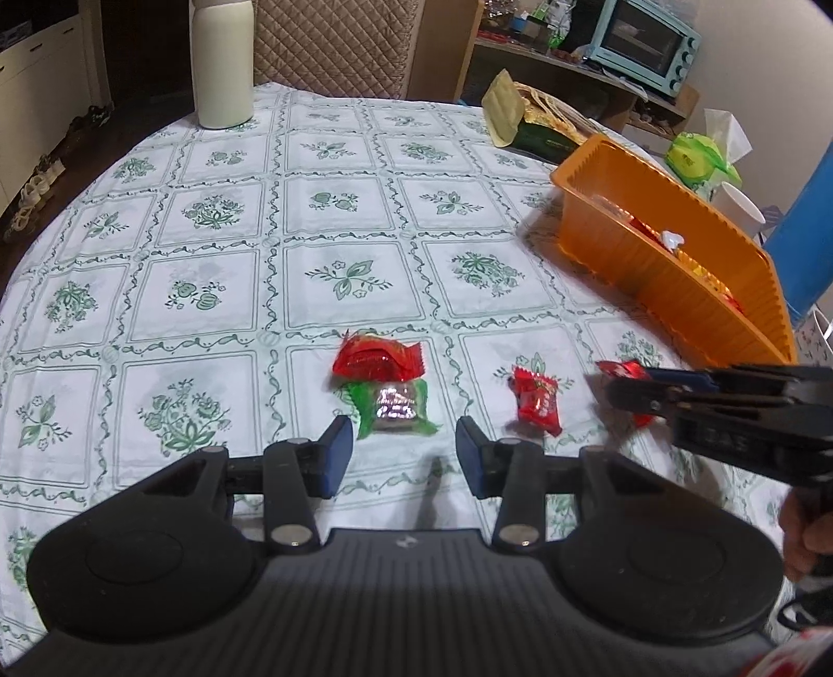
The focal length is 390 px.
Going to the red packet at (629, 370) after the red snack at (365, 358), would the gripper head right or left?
Right
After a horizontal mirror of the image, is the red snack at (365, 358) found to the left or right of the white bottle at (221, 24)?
Left
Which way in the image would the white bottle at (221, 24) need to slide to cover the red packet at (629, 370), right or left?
Right
